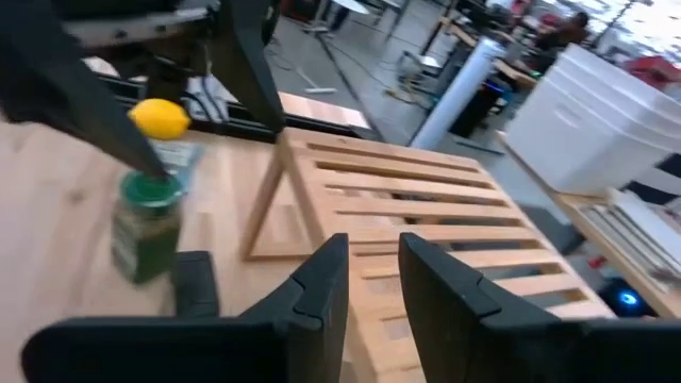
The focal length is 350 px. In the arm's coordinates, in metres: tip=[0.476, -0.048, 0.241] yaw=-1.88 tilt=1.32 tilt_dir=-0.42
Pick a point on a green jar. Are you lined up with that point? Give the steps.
Green jar: pixel (147, 211)
Spot straight below the gripper: (296, 366)
Offset right in the image ≈ -0.112 m
Offset up in the image ≈ 0.123 m
Image right, in the arm's axes = (cos(yaw), sin(yaw)) = (cos(-1.88), sin(-1.88)) = (-0.304, -0.953)
Image up, in the arm's axes = (-sin(yaw), cos(yaw)) = (0.953, -0.304)
Move = offset right × image right + offset up × image up = -0.112 × (-0.304, -0.953) + 0.123 × (0.953, -0.304) = (0.151, 0.069) m
Target = tip + move = (0.476, -0.048) + (0.151, 0.069) = (0.627, 0.021) m
Distance to move = √(0.151² + 0.069²) = 0.166 m
Lined up (within 0.02 m)? 0.166 ≥ 0.02, so no
